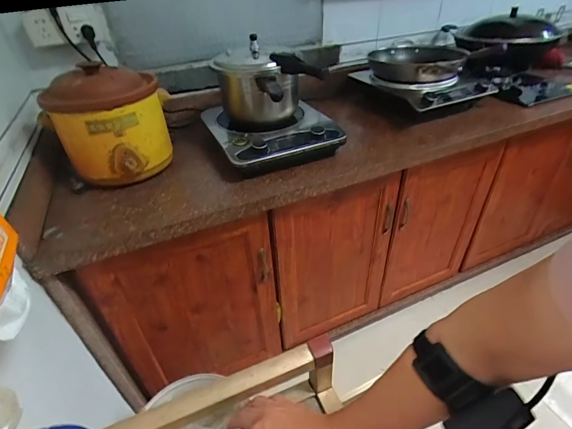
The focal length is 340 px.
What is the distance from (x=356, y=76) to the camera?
128.2 centimetres

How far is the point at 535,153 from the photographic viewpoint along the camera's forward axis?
123.7 centimetres

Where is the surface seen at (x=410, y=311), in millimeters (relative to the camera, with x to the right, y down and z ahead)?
(507, 397, 1398)

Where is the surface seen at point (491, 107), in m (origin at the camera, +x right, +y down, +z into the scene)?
(0.691, -0.359, 1.151)

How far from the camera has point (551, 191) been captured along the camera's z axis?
1.413 metres

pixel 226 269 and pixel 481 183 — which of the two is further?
pixel 481 183

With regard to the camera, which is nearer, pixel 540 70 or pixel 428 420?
pixel 428 420

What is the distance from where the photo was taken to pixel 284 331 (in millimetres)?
1162

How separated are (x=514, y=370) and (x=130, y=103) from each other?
778 mm

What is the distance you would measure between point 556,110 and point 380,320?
0.952 m

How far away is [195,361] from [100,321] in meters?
0.335

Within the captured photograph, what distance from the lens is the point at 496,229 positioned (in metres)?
1.418

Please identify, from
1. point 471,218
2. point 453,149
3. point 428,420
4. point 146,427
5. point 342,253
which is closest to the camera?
point 428,420

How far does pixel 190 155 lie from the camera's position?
909 millimetres

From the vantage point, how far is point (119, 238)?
695 millimetres

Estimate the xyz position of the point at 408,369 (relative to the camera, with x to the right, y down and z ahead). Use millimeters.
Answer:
(120, 152, 337)

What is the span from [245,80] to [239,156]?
0.187 m

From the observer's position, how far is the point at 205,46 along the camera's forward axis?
3.862 feet

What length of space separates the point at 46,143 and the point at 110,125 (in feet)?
0.755

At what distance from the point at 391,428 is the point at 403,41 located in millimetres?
1462

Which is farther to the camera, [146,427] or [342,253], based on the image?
[342,253]

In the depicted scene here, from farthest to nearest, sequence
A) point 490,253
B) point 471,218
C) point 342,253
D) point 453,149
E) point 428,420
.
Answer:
point 490,253, point 471,218, point 342,253, point 453,149, point 428,420

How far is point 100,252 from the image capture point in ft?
2.182
